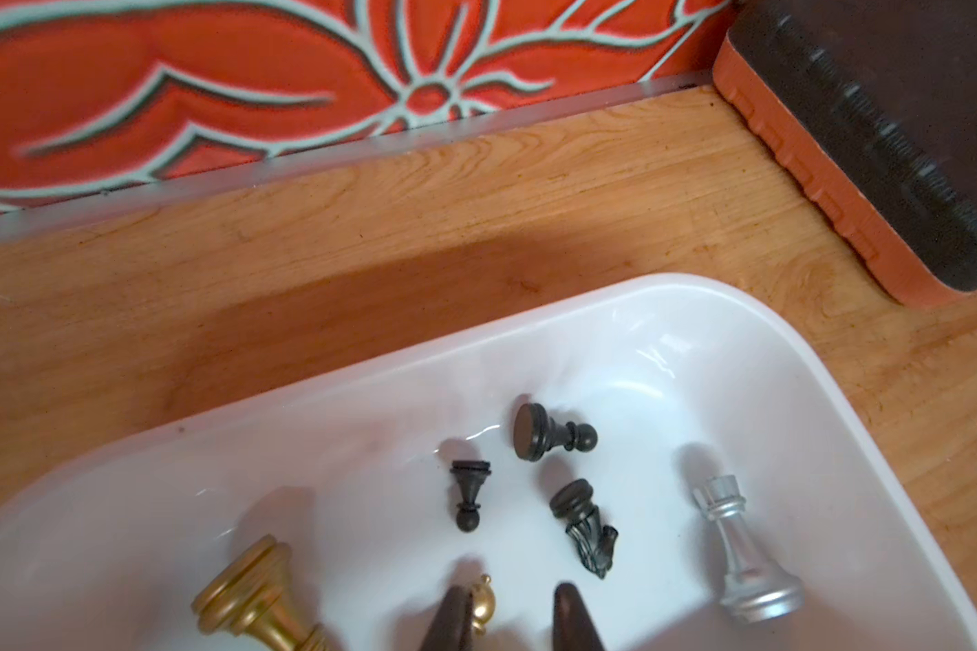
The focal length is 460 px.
Relative to the gripper, where exactly is the storage box @ [770, 347]: left/right, above/below, ahead/behind? Use cm. Answer in JSON. Use signs: + is left and up and forward. Answer: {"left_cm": -8.9, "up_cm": 1.6, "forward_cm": 7.9}
